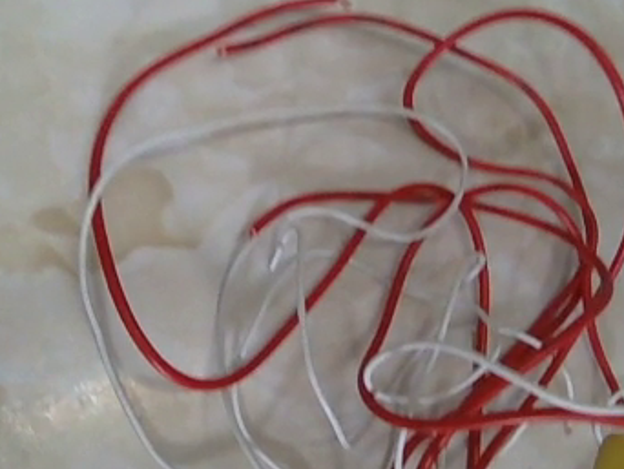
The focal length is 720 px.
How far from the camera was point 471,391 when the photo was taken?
234 mm

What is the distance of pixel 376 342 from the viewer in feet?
0.727

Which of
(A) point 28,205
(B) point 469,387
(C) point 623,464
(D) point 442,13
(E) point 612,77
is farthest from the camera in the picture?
(E) point 612,77

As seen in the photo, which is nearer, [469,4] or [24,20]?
[24,20]

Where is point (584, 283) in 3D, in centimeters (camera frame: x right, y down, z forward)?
(9.6, 1.7, 26.0)

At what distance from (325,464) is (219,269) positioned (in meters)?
0.063

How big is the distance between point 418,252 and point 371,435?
61 mm

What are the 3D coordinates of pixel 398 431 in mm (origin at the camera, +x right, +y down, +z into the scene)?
(26, 59, 220)

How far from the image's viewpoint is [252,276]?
0.692 feet

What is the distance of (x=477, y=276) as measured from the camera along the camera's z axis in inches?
9.77

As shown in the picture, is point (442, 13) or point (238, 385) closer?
point (238, 385)

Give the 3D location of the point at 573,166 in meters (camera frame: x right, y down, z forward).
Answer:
(0.097, -0.025, 0.272)

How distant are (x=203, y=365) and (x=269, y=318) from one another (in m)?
0.024

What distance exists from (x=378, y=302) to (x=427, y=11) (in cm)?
11.2

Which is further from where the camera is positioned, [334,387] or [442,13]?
[442,13]

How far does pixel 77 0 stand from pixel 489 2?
0.525 ft

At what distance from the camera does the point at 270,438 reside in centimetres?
20.3

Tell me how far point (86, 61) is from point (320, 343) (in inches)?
4.23

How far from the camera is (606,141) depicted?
0.963ft

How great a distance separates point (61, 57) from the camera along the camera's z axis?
0.199 m

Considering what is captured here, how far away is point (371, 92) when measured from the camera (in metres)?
0.246

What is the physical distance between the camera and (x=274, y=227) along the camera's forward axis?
0.218 meters

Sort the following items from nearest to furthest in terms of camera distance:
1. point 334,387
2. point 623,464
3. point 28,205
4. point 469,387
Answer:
point 623,464 → point 28,205 → point 334,387 → point 469,387
